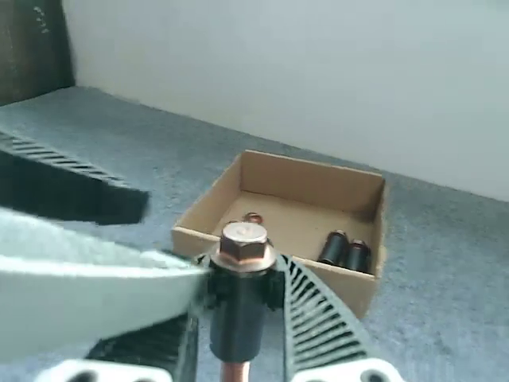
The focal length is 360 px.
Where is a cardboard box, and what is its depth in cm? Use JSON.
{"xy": [305, 199], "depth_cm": 39.0}
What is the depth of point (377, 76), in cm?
42.7
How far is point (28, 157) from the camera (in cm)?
10.5
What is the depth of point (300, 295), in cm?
10.0
